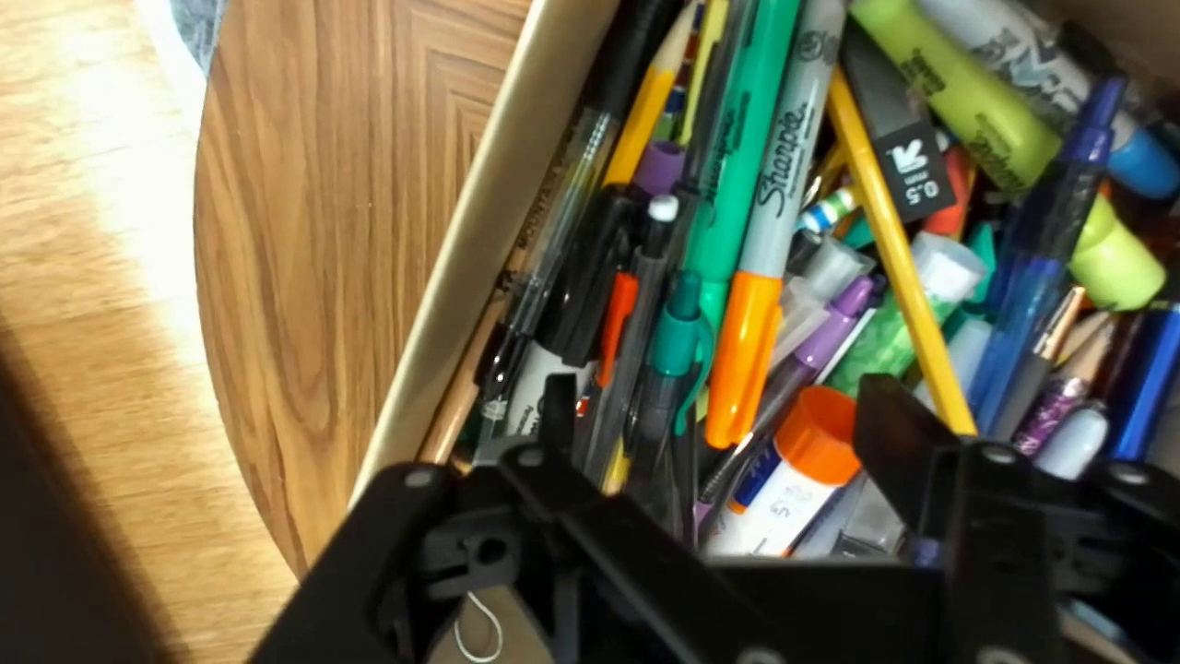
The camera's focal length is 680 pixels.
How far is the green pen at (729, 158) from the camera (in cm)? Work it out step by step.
Real span ~ 1.4 cm
Opposite edges: (709, 154), (760, 166)
Span in the image = sqrt((760 - 709)**2 + (166 - 154)**2) = 52 px
Distance = focal length * real span / span in the image = 680 * 1.4 / 52 = 18.3 cm
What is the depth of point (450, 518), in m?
0.110
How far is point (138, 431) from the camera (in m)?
1.465
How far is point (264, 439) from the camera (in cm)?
27.8
